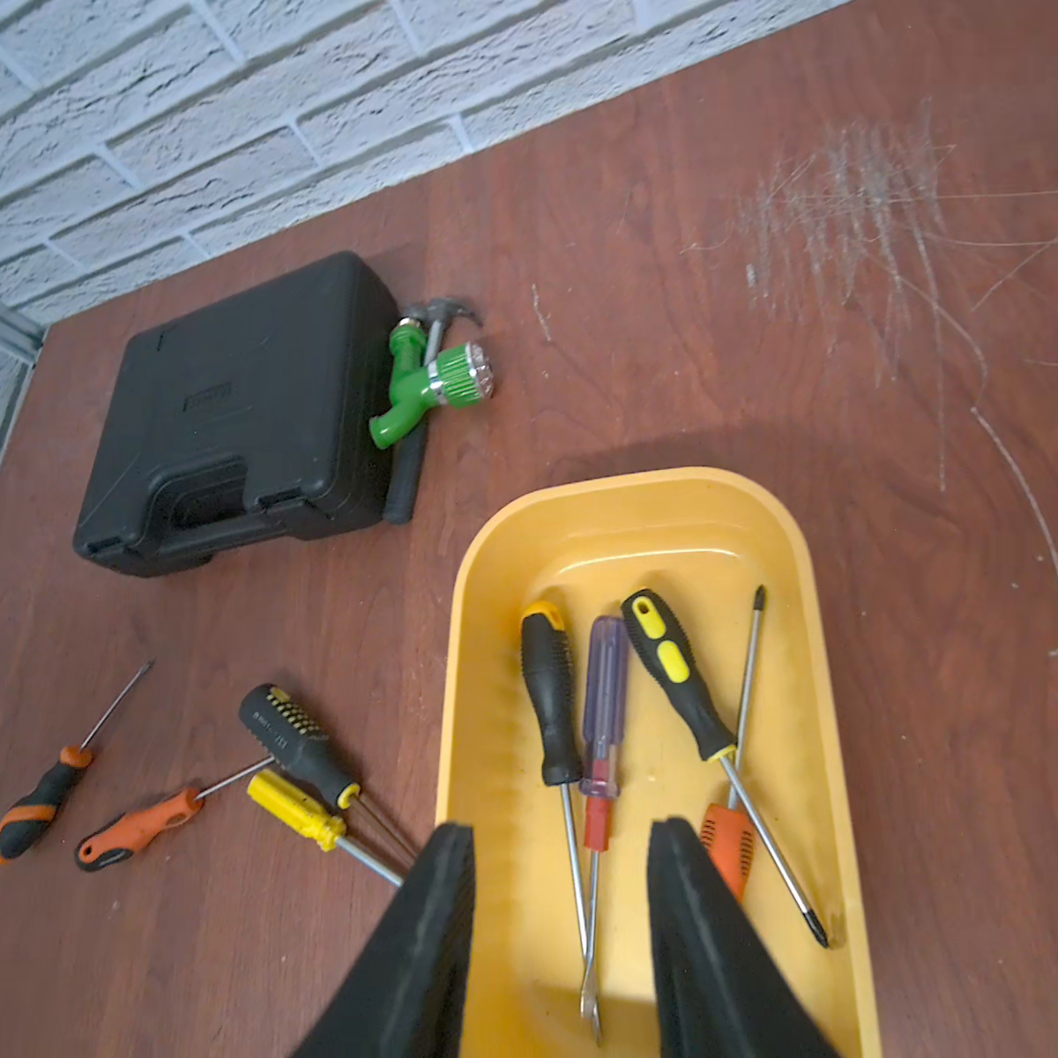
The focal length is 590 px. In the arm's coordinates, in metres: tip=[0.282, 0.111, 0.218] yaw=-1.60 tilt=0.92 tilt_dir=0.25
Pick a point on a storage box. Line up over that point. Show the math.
Storage box: pixel (453, 686)
Going straight down, the gripper lands at: (714, 818)
Gap right in the picture ≈ -0.110 m
Gap up in the picture ≈ 0.052 m
Picture right, in the arm's axes = (cos(yaw), sin(yaw)) = (cos(-1.60), sin(-1.60)) = (-0.029, -1.000)
Picture up, in the arm's axes = (-sin(yaw), cos(yaw)) = (1.000, -0.029)
Move = gap right × picture right + gap up × picture up = -0.110 × (-0.029, -1.000) + 0.052 × (1.000, -0.029) = (0.055, 0.108) m
New position = tip + move = (0.282, 0.111) + (0.055, 0.108) = (0.337, 0.219) m
Distance to move = √(0.055² + 0.108²) = 0.121 m
Lined up before the move (within 0.02 m)? 0.121 ≥ 0.02, so no
